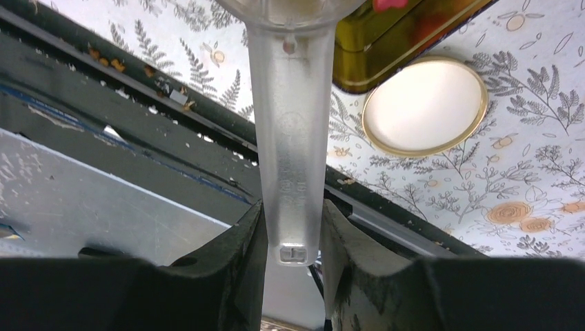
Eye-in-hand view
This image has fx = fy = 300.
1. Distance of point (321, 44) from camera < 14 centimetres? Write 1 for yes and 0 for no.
1
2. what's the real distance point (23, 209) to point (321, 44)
~509 millimetres
